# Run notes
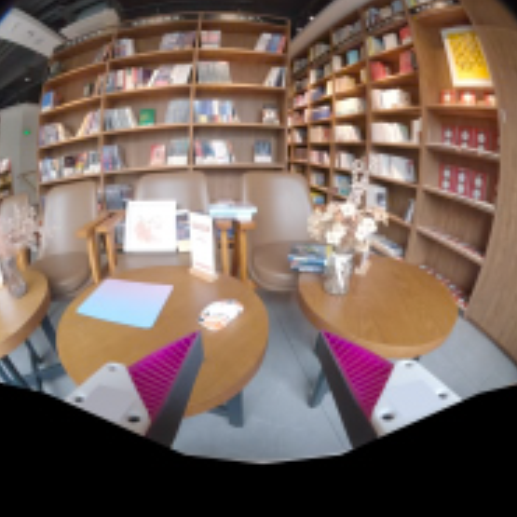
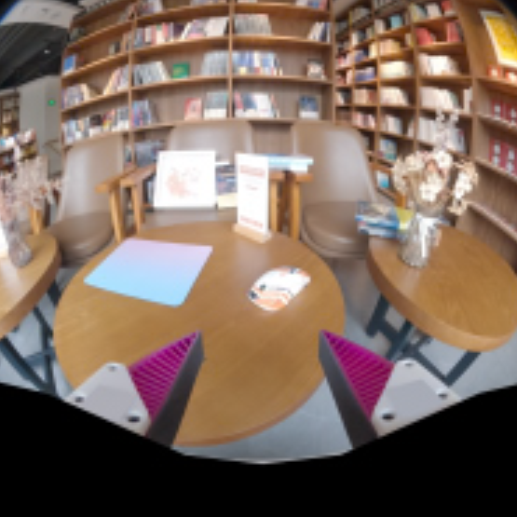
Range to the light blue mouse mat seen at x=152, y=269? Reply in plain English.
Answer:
Estimated at 19.6 inches.
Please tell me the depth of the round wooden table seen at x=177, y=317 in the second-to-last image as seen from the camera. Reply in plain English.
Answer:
Close to 23.6 inches.
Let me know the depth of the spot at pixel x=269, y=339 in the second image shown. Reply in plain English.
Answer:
14.2 inches.
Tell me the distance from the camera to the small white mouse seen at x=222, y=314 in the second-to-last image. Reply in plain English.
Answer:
About 22.9 inches.
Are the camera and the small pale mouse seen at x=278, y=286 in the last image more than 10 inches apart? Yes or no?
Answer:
yes
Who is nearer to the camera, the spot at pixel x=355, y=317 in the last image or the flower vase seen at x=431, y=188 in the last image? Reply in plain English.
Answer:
Closer: the flower vase seen at x=431, y=188 in the last image
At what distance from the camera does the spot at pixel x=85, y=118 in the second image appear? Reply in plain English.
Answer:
The depth is 60.3 inches.
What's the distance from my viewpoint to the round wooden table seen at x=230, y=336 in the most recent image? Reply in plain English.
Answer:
Around 14.3 inches.
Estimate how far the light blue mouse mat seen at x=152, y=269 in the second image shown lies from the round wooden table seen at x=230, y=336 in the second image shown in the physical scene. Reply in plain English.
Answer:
I'd say 9.8 inches.
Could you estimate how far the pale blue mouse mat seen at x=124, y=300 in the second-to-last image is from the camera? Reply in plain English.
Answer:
Its depth is about 24.9 inches.
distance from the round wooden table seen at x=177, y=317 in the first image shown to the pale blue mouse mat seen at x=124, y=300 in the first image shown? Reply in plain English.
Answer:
About 7.3 inches apart.
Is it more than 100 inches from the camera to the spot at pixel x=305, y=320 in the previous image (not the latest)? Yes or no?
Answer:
no
